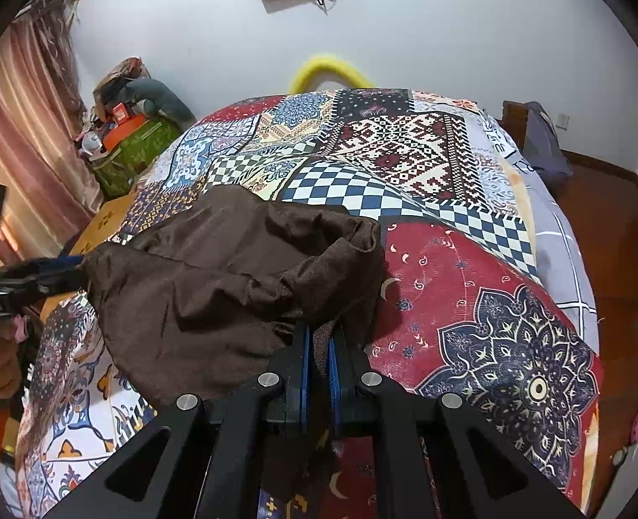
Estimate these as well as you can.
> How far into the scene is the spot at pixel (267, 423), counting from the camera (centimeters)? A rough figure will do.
Around 6 cm.
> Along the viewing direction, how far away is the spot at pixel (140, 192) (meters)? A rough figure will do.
The spot at pixel (140, 192) sits about 0.51 m away.
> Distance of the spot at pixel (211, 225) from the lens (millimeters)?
I'd estimate 221 mm.
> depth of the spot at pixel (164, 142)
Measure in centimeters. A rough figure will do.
Maybe 126 cm.
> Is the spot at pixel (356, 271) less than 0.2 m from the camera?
Yep.
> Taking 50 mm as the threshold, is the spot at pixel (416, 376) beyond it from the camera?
Yep.
